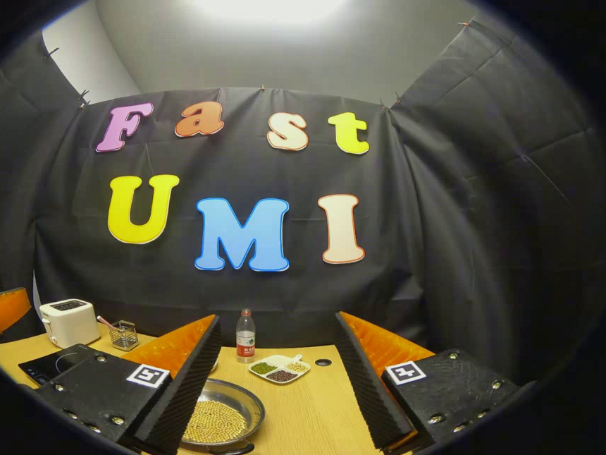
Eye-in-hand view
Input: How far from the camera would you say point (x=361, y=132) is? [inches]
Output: Approximately 40.2 inches
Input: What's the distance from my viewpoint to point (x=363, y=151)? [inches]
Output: Approximately 38.8 inches
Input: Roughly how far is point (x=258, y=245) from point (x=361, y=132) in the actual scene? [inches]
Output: Approximately 31.4 inches
